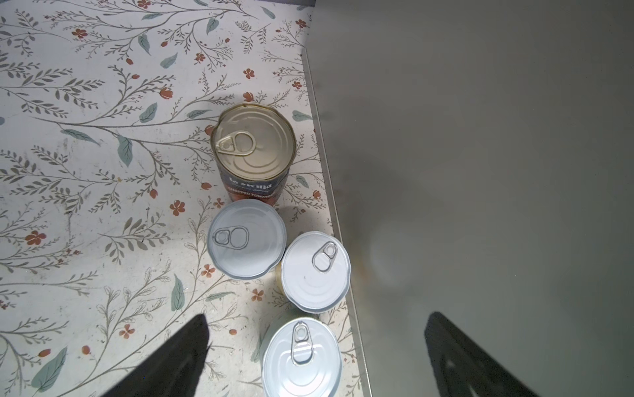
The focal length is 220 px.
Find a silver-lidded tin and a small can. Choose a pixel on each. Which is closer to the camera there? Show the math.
Silver-lidded tin: pixel (247, 229), depth ~ 22.1 cm
Small can: pixel (254, 144), depth ~ 19.9 cm
Depths: 19.9 < 22.1
Answer: small can
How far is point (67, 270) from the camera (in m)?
0.224
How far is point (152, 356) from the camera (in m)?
0.070
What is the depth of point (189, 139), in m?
0.291
